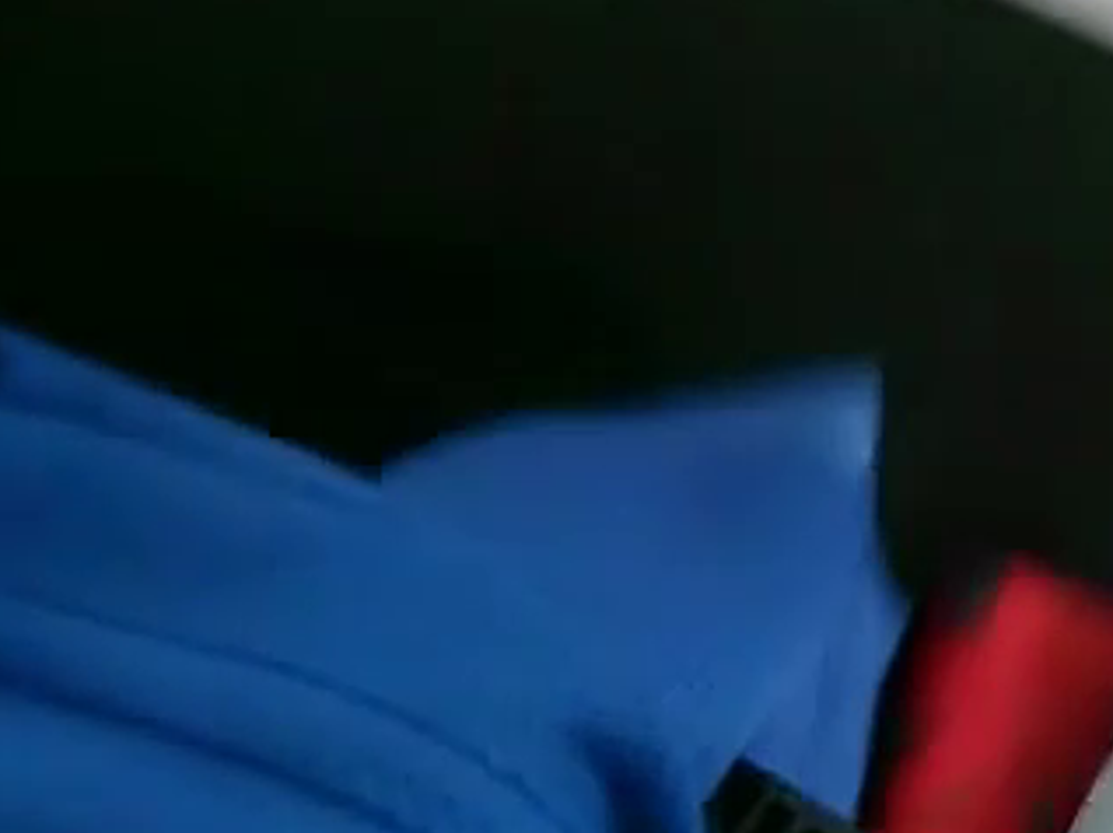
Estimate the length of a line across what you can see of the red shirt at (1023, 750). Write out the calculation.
Real size: about 3.1 cm
Opposite edges: (901, 694), (1092, 782)
Size in the image = sqrt((1092 - 901)^2 + (782 - 694)^2) = 210 px
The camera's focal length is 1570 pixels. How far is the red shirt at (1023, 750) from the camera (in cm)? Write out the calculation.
Distance = focal length * real size / size in the image = 1570 * 3.1 / 210 = 23.2 cm
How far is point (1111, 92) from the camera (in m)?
0.297
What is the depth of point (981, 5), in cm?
29.6
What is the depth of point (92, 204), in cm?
24.8
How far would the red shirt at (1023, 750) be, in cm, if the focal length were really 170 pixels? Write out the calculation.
Distance = focal length * real size / size in the image = 170 * 3.1 / 210 = 2.5 cm
